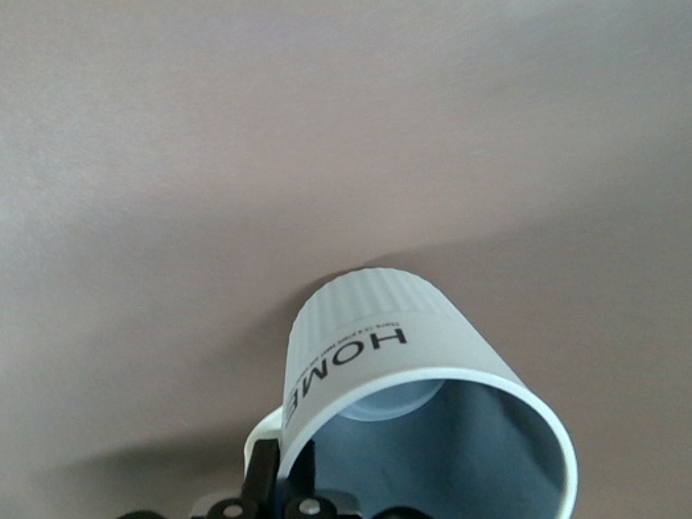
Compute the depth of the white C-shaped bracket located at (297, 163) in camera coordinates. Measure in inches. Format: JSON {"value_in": null}
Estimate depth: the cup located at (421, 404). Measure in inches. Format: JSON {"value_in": 9.2}
